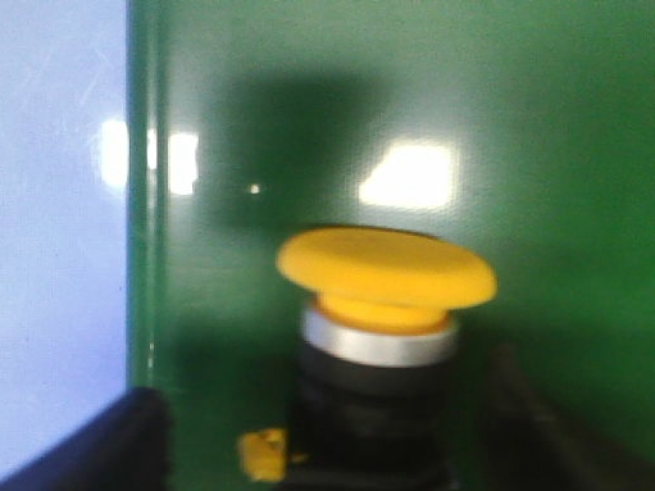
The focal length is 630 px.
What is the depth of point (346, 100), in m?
0.13
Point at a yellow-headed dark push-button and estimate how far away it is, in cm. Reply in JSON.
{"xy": [380, 281], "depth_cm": 11.7}
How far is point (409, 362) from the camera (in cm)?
11.6
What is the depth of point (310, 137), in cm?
13.3
